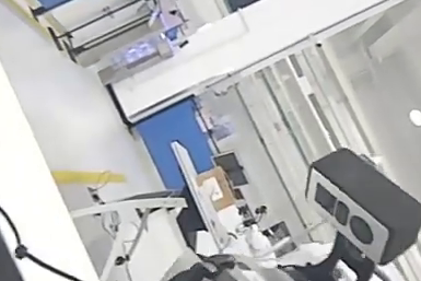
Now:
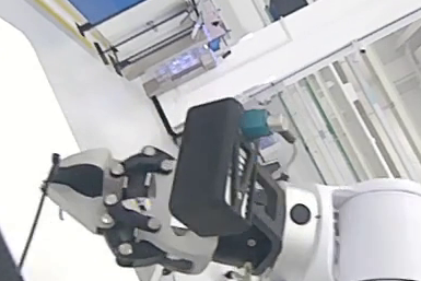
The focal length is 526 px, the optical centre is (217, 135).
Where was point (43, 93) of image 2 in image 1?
out of view
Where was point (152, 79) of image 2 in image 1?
[107, 67]
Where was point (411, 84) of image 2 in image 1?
[364, 79]
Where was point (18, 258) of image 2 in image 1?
out of view
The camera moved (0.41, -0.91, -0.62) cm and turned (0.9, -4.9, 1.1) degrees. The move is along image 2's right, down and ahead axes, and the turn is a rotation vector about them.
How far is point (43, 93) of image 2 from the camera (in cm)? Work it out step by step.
Same point in image 1: out of view, so can't triangulate
Estimated depth ~ 84.4 cm
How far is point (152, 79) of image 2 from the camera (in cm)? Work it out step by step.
Same point in image 1: (107, 67)
Lens distortion: small
With the camera's turn undone = (107, 67) rotated by (-0.9, 4.9, -1.1) degrees = (152, 78)
Parallax in y = 78 - 79 = -1 px, too small to triangulate
Estimated depth ~ 534.8 cm
